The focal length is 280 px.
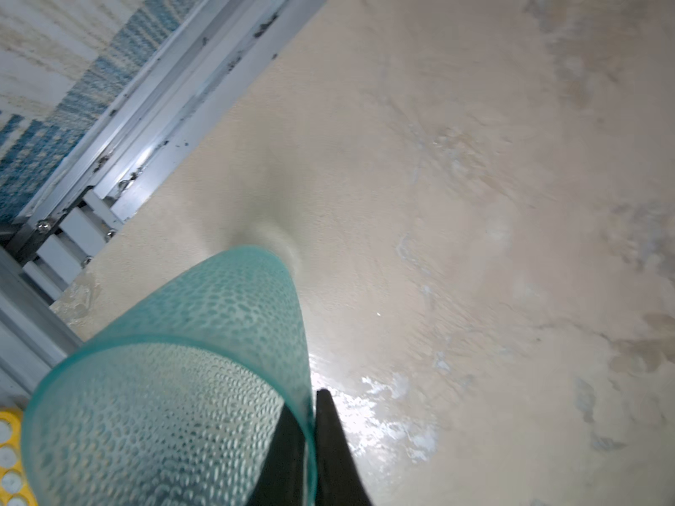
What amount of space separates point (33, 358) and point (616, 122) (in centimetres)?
44.4

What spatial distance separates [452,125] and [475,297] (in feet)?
0.368

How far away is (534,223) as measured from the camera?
20.7cm

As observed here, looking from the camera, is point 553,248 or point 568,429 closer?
point 553,248

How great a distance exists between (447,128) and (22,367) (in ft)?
1.170

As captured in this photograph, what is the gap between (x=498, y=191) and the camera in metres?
0.201

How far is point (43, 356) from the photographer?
0.656ft

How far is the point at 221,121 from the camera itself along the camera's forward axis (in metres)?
0.182

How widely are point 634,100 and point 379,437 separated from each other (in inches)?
10.87

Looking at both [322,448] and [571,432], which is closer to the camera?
[322,448]

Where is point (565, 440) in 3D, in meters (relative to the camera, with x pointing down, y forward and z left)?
(0.134, 0.240, -0.173)

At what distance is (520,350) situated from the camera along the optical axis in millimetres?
224

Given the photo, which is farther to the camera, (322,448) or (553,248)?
(553,248)

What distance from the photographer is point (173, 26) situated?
0.186 meters

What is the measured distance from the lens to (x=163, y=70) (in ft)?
0.619

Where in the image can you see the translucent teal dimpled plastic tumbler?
[181,351]

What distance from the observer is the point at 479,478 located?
242 millimetres

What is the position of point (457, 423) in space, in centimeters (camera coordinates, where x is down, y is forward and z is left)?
(12.2, 23.1, -9.1)
